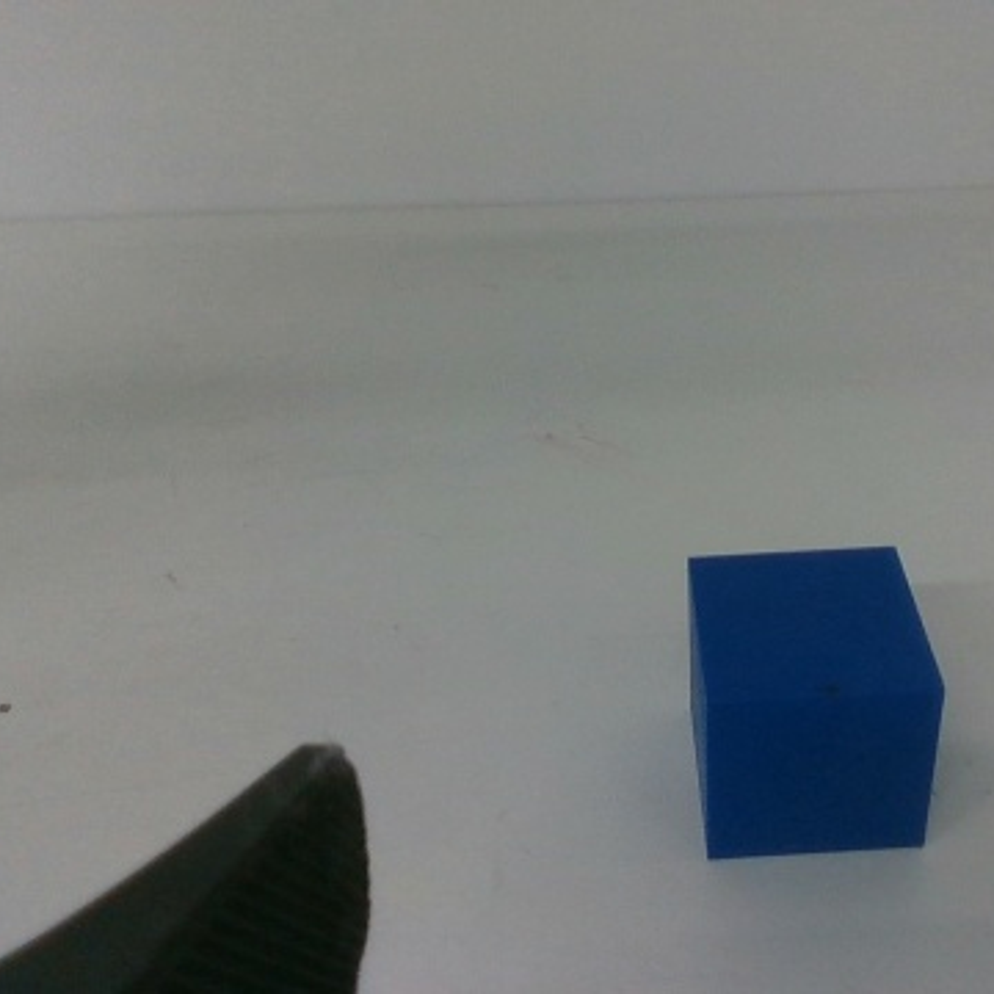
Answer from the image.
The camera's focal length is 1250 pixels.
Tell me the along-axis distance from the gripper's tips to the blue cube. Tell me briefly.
129mm.
